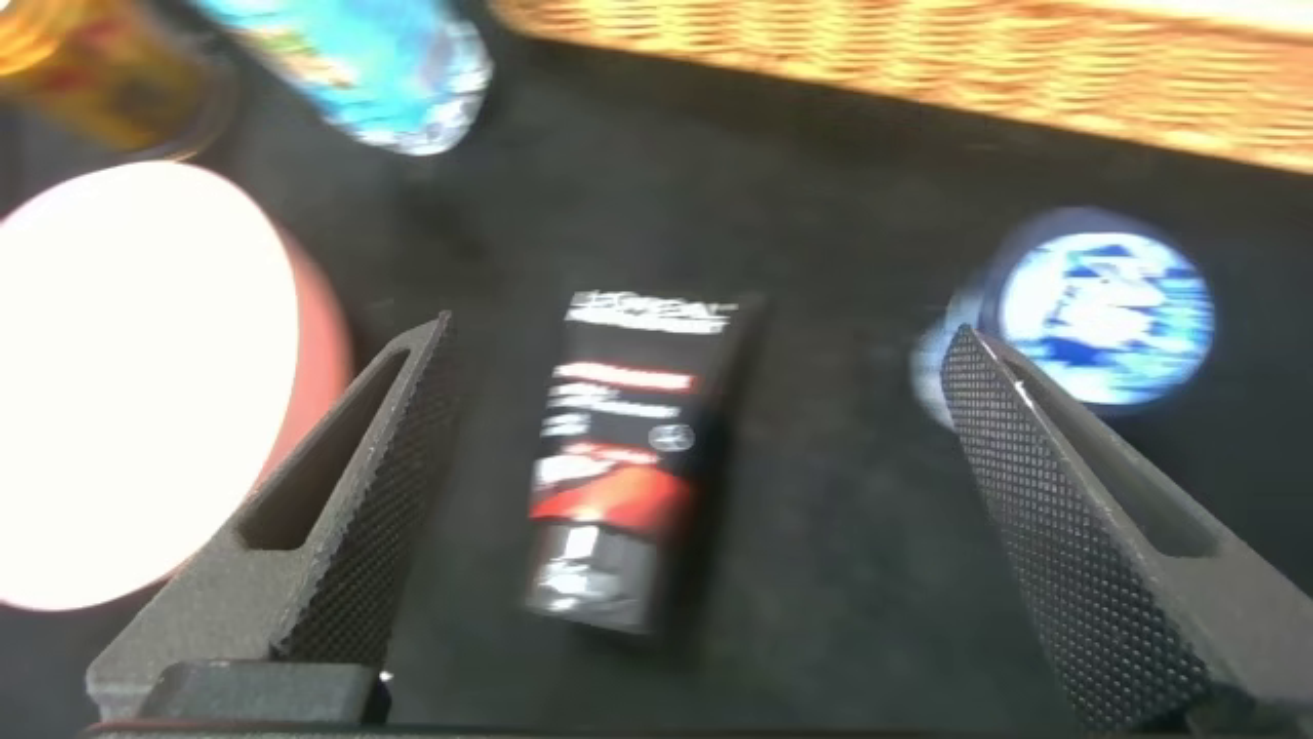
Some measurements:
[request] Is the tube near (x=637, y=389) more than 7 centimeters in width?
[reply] No
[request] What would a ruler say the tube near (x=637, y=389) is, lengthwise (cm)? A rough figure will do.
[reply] 12 centimeters
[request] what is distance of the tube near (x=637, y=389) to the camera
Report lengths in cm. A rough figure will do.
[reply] 23 centimeters
